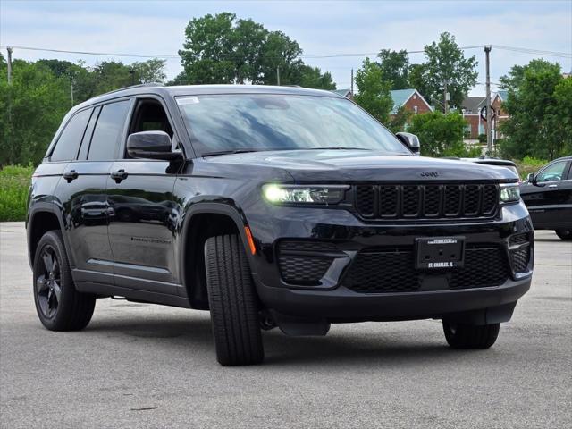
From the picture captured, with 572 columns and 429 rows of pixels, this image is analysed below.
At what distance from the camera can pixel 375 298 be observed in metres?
6.73

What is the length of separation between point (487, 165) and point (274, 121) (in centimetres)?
156

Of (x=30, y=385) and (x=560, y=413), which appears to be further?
(x=30, y=385)

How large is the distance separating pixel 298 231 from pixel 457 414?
159 centimetres

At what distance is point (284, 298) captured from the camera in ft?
22.2

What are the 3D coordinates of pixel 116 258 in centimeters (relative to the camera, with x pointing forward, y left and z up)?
(851, 120, -31)

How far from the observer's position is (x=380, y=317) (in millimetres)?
6840

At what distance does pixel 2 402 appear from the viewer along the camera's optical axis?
20.5 feet

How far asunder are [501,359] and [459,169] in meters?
1.21

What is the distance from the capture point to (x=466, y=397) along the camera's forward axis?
5961 millimetres

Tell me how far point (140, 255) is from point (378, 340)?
1745mm

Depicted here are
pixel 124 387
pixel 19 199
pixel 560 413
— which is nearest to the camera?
pixel 560 413

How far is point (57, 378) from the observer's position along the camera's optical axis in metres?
7.00

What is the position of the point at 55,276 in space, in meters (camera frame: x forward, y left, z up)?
(9.57, 1.83, -0.49)

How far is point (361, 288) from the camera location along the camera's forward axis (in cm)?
675

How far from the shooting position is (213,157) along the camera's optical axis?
25.0 feet

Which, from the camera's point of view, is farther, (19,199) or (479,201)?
(19,199)

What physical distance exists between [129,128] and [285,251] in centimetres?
249

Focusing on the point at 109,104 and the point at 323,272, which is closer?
the point at 323,272

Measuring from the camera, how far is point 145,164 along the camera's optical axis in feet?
26.9

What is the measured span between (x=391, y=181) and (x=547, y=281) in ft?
22.6

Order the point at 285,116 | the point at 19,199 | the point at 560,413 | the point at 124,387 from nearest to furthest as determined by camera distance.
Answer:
the point at 560,413
the point at 124,387
the point at 285,116
the point at 19,199

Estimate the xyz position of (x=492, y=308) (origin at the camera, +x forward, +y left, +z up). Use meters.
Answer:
(7.41, -1.27, -0.58)
